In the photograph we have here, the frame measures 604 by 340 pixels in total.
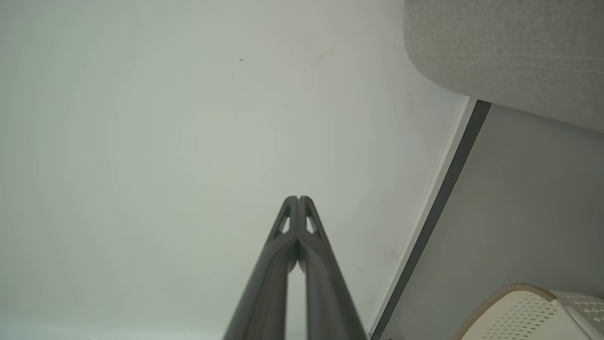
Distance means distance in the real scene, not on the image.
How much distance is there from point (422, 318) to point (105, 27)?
3.715ft

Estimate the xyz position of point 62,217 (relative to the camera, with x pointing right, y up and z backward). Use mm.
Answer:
(-680, -82, -625)

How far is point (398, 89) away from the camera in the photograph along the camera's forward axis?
0.509 metres

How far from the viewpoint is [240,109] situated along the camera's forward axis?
0.519m

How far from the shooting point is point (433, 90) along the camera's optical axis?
51.3 centimetres

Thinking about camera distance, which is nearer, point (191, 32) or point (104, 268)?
point (191, 32)

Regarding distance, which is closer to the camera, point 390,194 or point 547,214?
point 547,214

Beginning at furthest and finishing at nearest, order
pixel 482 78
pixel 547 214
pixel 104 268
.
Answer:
pixel 104 268
pixel 547 214
pixel 482 78

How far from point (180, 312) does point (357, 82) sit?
96.8cm

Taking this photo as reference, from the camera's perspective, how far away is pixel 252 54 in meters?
0.468

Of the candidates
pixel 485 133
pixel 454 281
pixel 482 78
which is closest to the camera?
pixel 482 78

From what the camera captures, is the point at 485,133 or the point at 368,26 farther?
the point at 485,133

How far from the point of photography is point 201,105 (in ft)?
1.674

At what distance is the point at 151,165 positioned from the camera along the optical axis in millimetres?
570

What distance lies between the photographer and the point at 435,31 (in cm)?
25.4

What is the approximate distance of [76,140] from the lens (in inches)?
20.76

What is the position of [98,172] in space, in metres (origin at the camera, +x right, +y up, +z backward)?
(-0.516, 0.041, -0.570)

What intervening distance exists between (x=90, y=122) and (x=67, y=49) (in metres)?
0.150

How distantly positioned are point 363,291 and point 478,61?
78.8 cm

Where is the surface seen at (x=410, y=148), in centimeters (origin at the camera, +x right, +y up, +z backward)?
(27.7, 10.0, -57.8)

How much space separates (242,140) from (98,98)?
1.056 feet

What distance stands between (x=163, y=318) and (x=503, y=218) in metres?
1.130

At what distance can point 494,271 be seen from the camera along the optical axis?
1.669 ft
